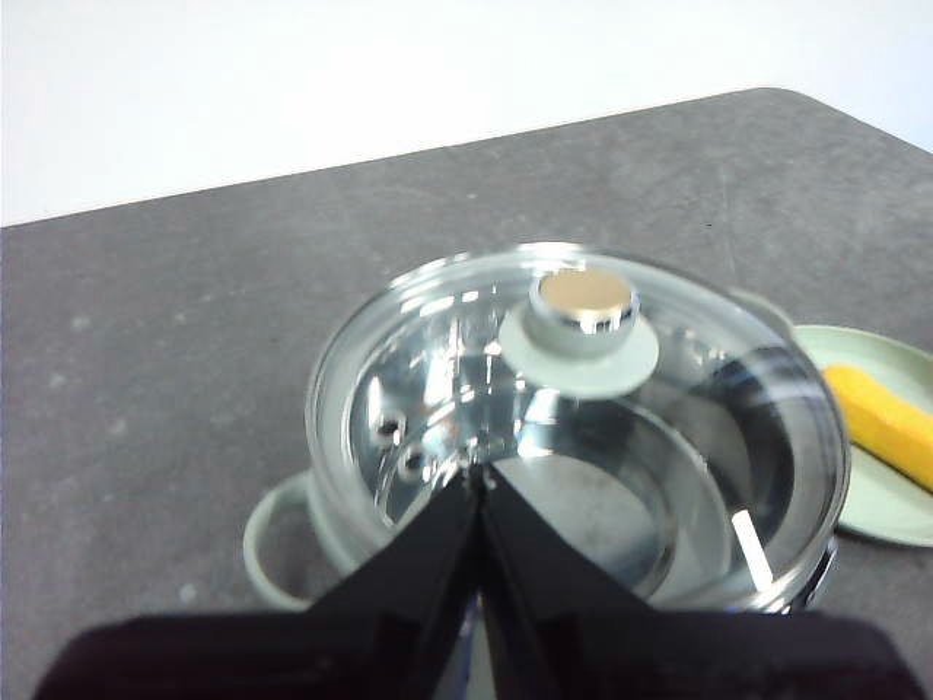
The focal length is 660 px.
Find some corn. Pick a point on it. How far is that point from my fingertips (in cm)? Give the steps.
Where the fingertips would meet: pixel (476, 484), depth: about 13.3 cm
Corn: pixel (889, 426), depth: about 43.7 cm
Ahead = object depth - fingertip depth = 43.7 - 13.3 = 30.4 cm
Right of the fingertips: about 27.1 cm
Down from the fingertips: about 2.3 cm
Straight-line distance = sqrt(ahead^2 + right^2 + down^2) = sqrt(30.4^2 + 27.1^2 + 2.3^2) = 40.8 cm
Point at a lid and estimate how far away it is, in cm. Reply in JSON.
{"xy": [668, 430], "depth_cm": 39.3}
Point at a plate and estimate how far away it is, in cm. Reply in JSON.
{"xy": [885, 506], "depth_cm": 42.9}
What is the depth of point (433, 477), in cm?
31.8
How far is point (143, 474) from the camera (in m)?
0.441
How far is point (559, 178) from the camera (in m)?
0.779
